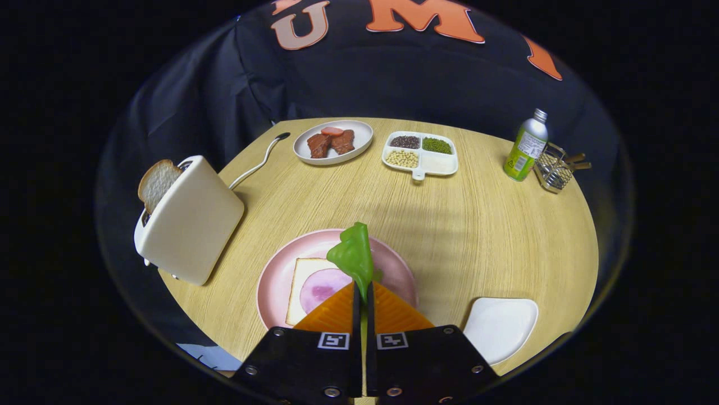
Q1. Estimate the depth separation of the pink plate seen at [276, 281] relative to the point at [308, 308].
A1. 0.033 metres

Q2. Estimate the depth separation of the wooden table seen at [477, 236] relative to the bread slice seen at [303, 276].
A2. 0.033 metres

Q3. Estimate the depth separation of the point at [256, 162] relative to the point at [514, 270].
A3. 0.259 metres

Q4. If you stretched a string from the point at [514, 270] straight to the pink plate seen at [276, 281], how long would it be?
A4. 0.353 metres

